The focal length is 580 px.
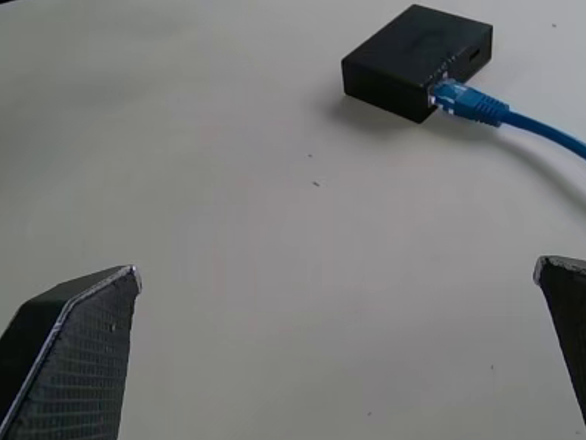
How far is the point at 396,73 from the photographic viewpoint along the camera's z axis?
0.846 ft

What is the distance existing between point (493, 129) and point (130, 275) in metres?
0.187

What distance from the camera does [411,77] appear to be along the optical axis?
253 mm

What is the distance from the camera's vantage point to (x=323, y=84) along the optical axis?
286mm

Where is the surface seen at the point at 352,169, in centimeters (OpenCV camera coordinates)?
(2.4, -2.0, 24.1)

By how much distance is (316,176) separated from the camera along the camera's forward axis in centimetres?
24.1

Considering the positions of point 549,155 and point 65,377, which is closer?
point 65,377

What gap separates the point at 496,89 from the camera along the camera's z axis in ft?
0.847

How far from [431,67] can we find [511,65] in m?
0.040

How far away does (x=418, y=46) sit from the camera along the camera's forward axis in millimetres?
270

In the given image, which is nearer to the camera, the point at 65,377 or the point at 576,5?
the point at 65,377

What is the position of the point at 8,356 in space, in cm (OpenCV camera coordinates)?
(-3.3, 1.6, 6.6)

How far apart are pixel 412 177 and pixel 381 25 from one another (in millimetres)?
120

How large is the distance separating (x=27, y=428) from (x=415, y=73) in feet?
0.750

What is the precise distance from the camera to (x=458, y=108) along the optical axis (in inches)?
9.86

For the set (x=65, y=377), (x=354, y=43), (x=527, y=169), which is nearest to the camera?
(x=65, y=377)

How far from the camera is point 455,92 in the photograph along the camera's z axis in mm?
248

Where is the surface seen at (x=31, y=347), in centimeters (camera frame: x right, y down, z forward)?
(-3.1, 1.5, 6.7)

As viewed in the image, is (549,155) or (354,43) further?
(354,43)

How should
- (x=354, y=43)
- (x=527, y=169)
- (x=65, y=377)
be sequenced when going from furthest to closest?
1. (x=354, y=43)
2. (x=527, y=169)
3. (x=65, y=377)

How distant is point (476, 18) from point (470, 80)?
5.2 centimetres

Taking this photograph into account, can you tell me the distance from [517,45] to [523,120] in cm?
6.0

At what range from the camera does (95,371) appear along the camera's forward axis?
77mm
